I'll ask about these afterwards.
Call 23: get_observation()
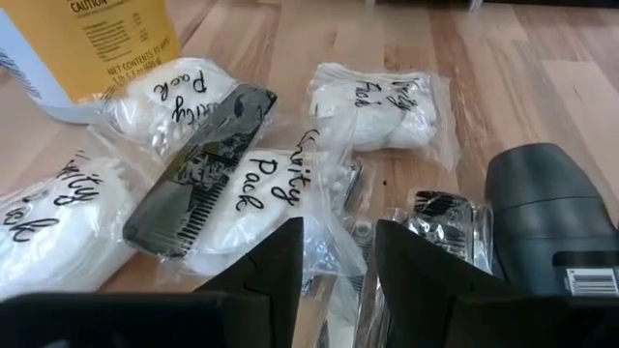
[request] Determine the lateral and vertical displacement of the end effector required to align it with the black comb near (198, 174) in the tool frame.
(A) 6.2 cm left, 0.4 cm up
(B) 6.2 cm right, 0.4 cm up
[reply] A
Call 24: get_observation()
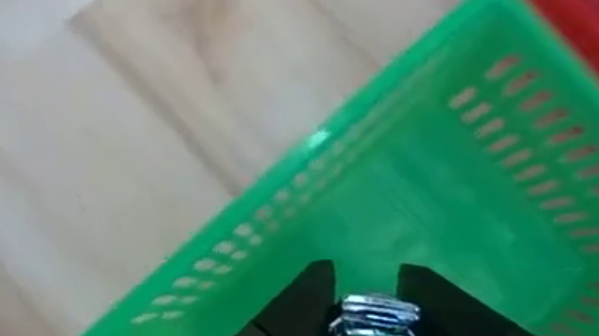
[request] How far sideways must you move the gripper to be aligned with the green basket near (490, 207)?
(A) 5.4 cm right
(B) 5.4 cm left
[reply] A
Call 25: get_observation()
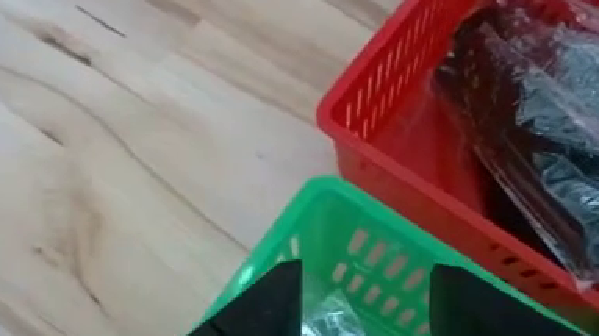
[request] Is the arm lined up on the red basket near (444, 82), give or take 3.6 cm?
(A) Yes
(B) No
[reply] B
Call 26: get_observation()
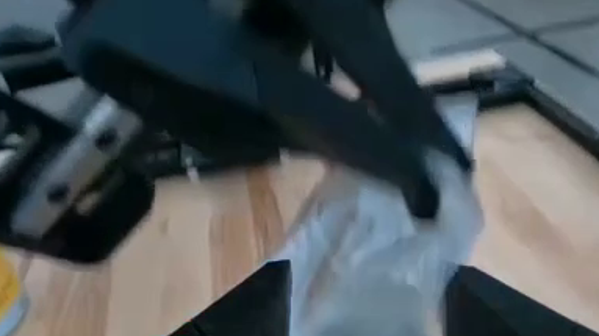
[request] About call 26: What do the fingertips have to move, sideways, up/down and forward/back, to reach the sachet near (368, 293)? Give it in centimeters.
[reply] 0.0 cm right, 0.2 cm down, 0.3 cm back
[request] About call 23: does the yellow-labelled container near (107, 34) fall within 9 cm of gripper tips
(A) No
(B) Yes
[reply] A
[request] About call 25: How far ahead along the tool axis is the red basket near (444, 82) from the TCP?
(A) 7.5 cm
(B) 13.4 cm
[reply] B
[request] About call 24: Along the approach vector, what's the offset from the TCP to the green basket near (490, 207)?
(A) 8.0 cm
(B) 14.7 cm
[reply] A
